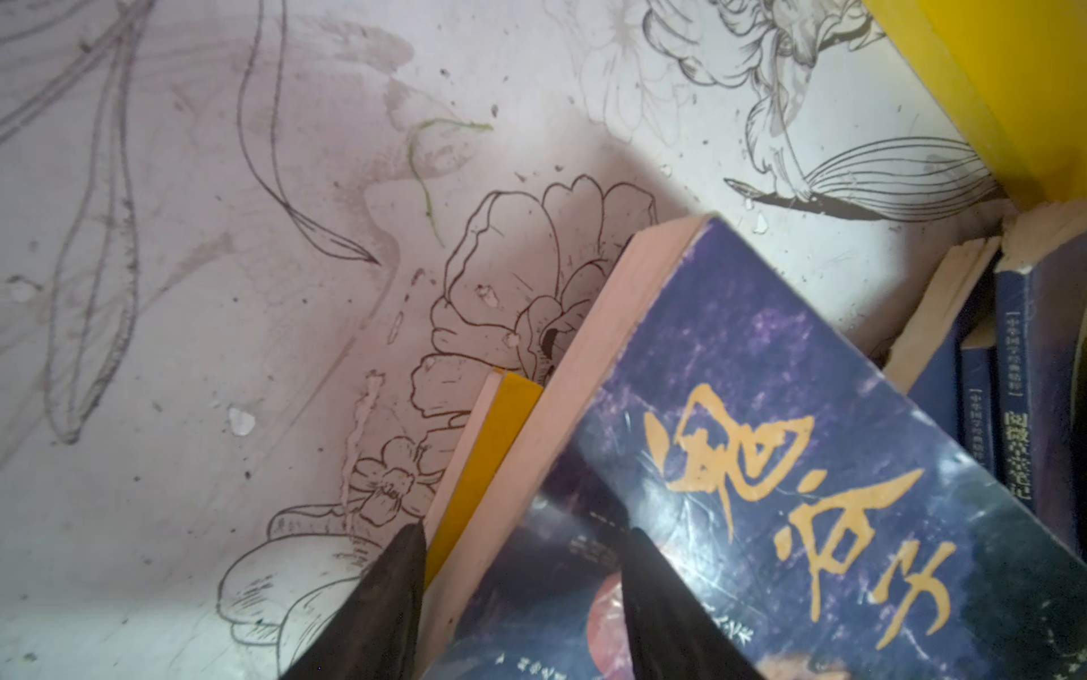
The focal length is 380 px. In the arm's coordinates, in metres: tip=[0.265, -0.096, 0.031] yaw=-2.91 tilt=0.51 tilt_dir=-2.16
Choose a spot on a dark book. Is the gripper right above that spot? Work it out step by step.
Dark book: at (971, 362)
Spot straight below the gripper: (518, 553)
Error right in the image ≈ 0.187 m
Error up in the image ≈ 0.031 m
Image right, in the arm's axes = (cos(yaw), sin(yaw)) = (cos(-2.91), sin(-2.91)) = (-0.973, -0.230)
Image up, in the arm's axes = (-sin(yaw), cos(yaw)) = (0.230, -0.973)
Move = error right × image right + error up × image up = 0.187 × (-0.973, -0.230) + 0.031 × (0.230, -0.973) = (-0.175, -0.073) m
Goal = tip + move = (0.265, -0.096) + (-0.175, -0.073) = (0.090, -0.169) m
Length of the move = √((-0.175)² + (-0.073)²) = 0.190 m
Lined up (within 0.02 m)? 0.190 ≥ 0.02, so no
